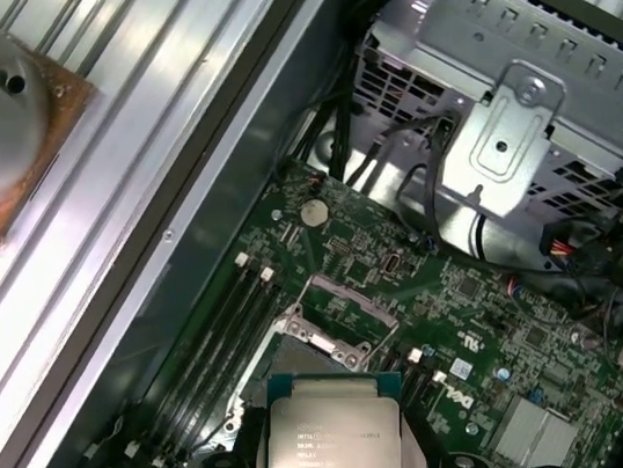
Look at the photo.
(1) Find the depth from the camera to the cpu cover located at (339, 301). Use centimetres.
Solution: 32.9
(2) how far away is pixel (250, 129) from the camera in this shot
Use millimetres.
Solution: 205
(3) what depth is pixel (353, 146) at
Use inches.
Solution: 14.1
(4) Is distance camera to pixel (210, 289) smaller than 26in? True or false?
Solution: True
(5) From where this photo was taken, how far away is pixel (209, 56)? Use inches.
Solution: 14.6
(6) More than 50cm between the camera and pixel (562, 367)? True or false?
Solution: False
